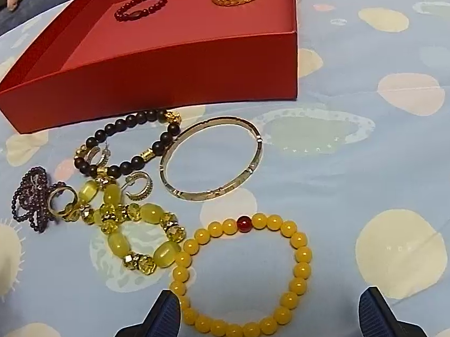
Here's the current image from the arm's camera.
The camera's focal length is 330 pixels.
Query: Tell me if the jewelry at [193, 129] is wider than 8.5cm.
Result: Nope
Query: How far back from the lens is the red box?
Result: Approx. 16.6cm
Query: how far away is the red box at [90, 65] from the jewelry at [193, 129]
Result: Approx. 8.1cm
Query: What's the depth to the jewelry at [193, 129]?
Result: Approx. 19.5cm
